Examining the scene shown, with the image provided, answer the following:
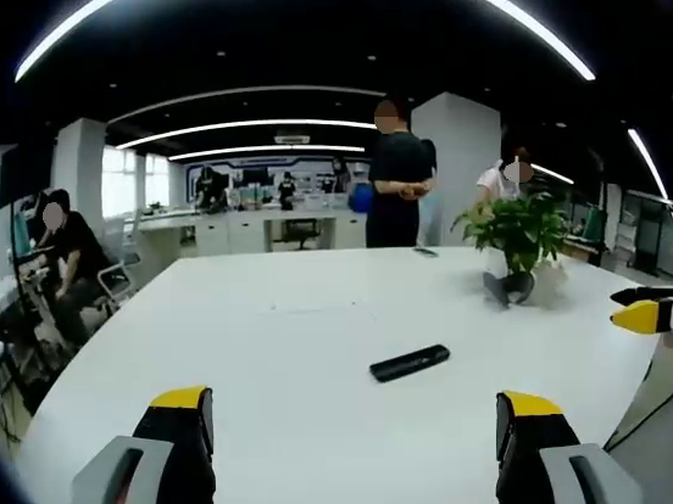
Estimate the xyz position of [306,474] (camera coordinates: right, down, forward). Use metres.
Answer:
(-0.039, 0.240, 0.202)

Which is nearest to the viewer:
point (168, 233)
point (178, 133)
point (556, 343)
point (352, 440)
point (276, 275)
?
point (352, 440)

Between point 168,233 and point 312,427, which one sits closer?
point 312,427

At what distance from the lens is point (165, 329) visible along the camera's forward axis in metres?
0.48

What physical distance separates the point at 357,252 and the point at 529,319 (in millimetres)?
768

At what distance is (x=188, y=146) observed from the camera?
438.5 cm

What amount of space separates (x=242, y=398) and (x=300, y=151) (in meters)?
5.04

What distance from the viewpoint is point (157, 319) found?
51.0cm

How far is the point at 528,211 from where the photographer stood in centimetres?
62.1

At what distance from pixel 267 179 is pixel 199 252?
104.54 inches

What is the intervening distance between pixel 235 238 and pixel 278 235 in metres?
1.09

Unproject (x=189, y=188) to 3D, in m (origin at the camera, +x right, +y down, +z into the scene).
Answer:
(-2.999, -1.312, 4.523)

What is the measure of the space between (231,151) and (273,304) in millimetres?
4991

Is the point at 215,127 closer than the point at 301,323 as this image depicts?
No

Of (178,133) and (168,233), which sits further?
(178,133)

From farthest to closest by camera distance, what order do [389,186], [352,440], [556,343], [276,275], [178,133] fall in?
[178,133] → [389,186] → [276,275] → [556,343] → [352,440]

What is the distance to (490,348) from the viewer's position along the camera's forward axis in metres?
0.41

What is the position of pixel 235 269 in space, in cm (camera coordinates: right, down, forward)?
(-37.0, 6.2, 89.7)

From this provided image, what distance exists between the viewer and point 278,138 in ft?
15.19

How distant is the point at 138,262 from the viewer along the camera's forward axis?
6.659 ft

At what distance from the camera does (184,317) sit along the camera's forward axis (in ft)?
1.76

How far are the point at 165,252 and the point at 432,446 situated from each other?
3.15 m

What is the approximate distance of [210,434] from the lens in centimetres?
7.8
